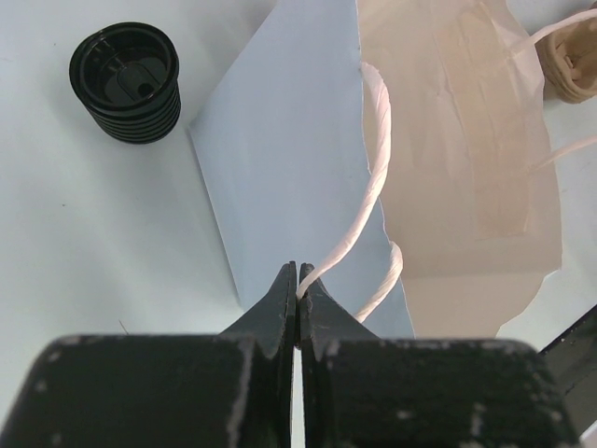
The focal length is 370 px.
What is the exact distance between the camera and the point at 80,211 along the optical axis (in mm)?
379

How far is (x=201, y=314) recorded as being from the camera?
397 millimetres

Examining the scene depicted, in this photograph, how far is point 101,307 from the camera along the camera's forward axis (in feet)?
1.234

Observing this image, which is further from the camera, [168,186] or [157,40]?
[168,186]

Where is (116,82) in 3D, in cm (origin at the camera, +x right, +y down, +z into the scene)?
(-17.0, -13.2, 33.0)

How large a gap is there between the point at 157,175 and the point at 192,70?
12.8 cm

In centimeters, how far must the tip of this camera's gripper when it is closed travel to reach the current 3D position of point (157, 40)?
28.2

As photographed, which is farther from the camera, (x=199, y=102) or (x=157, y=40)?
(x=199, y=102)

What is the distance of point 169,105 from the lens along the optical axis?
34.7cm

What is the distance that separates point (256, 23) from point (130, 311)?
362mm

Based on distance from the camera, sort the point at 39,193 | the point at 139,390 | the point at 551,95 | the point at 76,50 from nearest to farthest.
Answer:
the point at 139,390, the point at 76,50, the point at 39,193, the point at 551,95

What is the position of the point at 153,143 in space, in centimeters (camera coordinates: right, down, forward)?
(-16.3, -9.2, 40.0)

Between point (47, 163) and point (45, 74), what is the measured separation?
9.7 centimetres

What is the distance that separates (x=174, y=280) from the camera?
394 mm

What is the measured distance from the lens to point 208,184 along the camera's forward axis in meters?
0.384

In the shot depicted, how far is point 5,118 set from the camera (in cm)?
37.1

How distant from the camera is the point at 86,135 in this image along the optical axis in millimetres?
386

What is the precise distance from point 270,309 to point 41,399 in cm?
6.6

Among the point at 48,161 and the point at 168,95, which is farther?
the point at 48,161

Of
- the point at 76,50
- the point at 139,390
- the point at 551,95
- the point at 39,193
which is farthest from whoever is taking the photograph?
the point at 551,95

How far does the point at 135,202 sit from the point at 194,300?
12.3cm

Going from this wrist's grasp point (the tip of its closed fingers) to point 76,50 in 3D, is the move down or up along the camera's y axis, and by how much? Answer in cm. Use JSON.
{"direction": "up", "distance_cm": 17.3}

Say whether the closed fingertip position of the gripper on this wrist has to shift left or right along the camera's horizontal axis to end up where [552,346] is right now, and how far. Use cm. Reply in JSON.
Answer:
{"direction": "right", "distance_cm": 34.6}

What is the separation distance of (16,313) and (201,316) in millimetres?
179

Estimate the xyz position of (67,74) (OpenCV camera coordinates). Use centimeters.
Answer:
(-25.1, -16.4, 38.7)

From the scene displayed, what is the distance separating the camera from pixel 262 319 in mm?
87

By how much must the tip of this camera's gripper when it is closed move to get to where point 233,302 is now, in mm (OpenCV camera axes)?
(-74, 67, 257)
